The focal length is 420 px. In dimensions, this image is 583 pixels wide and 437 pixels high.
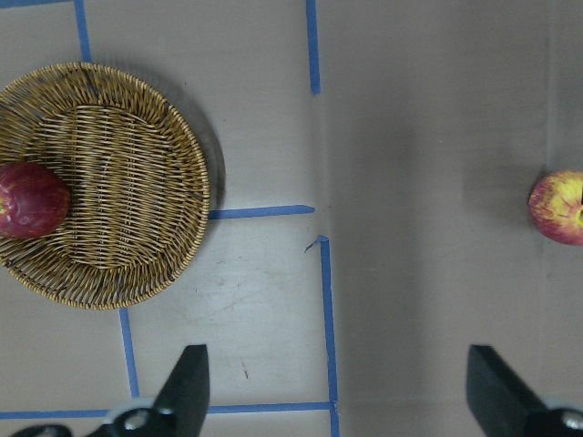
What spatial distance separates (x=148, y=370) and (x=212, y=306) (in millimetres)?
113

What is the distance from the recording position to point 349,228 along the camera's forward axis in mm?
462

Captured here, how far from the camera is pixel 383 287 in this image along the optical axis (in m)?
0.471

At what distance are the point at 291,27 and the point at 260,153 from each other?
0.429 ft

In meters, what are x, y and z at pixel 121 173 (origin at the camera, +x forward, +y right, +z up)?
(0.456, -0.186, 0.050)

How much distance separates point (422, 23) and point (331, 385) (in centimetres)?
40.7

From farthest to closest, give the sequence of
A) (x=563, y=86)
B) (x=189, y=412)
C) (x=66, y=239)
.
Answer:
(x=66, y=239) > (x=563, y=86) > (x=189, y=412)

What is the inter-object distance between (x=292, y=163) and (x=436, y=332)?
0.820 feet

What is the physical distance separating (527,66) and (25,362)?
65.3 centimetres

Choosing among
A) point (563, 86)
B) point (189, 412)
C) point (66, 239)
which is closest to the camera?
point (189, 412)

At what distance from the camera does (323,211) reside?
1.509 feet

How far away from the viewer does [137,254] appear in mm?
469

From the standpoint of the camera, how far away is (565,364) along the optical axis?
0.479 meters

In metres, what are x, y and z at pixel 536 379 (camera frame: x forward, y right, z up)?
(0.482, 0.278, -0.182)

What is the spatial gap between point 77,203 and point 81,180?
0.084 ft

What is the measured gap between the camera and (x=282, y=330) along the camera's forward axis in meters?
0.485

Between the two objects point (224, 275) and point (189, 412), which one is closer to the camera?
point (189, 412)

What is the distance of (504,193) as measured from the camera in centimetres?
44.9

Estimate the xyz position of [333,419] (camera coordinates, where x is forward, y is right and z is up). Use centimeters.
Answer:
(50.1, 4.7, -23.6)

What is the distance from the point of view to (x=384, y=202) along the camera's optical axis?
0.455 metres

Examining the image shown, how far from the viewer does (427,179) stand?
449mm

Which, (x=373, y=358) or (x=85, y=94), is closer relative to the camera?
(x=85, y=94)
